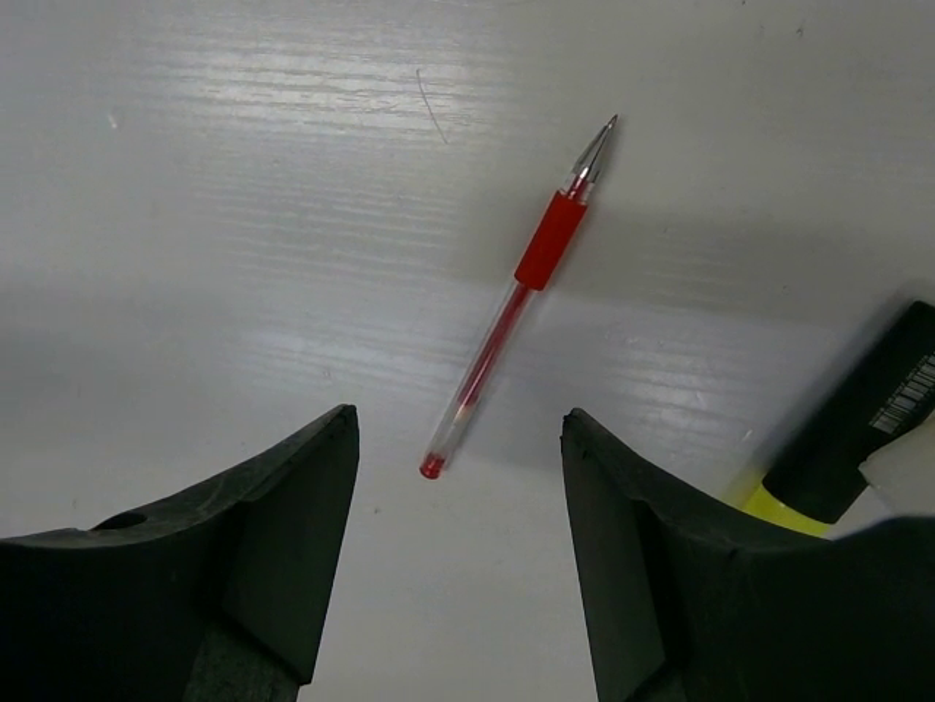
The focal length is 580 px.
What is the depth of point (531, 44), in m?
0.16
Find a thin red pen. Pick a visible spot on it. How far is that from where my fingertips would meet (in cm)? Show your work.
Where the fingertips would meet: at (457, 420), depth ≈ 14.9 cm
Thin red pen: at (566, 211), depth ≈ 16.8 cm
Ahead = object depth − fingertip depth = 16.8 − 14.9 = 1.9 cm
Right of the fingertips ≈ 3.1 cm
Down from the fingertips ≈ -5.9 cm
Total distance = √(ahead² + right² + down²) = √(1.9² + 3.1² + (-5.9)²) = 6.9 cm
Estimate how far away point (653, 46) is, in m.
0.15
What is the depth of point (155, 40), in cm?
17.4
